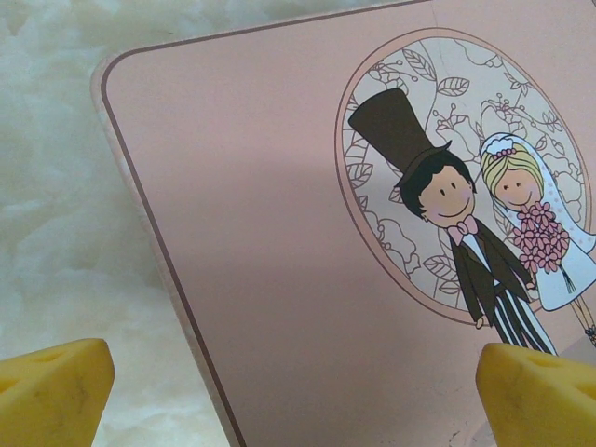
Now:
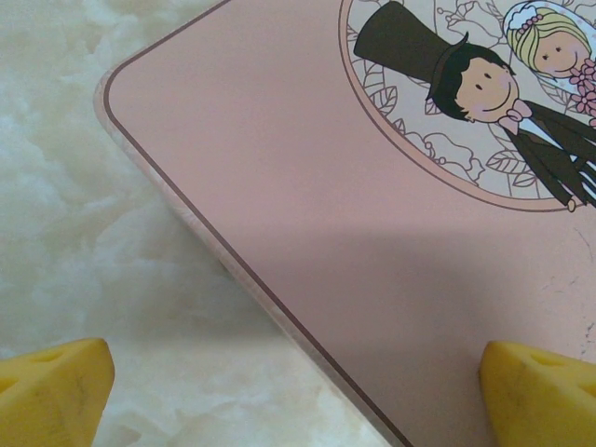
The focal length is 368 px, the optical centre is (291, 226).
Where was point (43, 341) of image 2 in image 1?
out of view
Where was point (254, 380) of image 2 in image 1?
[186, 391]
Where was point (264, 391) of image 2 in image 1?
[195, 402]
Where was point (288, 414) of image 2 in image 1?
[218, 424]
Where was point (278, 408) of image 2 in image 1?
[209, 418]
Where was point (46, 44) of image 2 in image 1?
out of view
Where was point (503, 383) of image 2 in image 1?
on the gripper
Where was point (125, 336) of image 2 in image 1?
hidden
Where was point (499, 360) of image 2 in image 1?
on the gripper
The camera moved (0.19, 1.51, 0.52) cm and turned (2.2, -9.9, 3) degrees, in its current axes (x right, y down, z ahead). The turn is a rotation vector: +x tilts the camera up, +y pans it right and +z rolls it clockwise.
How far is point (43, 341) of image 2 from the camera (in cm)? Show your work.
In image 1: out of view, so can't triangulate
Depth: about 16.4 cm
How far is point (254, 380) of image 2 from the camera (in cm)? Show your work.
In image 1: (186, 391)
Lens distortion: small
With the camera's turn undone = (186, 391) rotated by (-2.2, 9.9, -3) degrees = (260, 406)
Shift in y = 406 - 380 = 26 px
Pixels from centre = 406 - 226 = 180 px
Depth = (focal length * move down - pixels from centre * move ahead) / shift = (368 * 1.51 - 180 * 0.52) / 26 = (555.68 - 93.6) / 26 = 462.08 / 26 = 17.8 cm
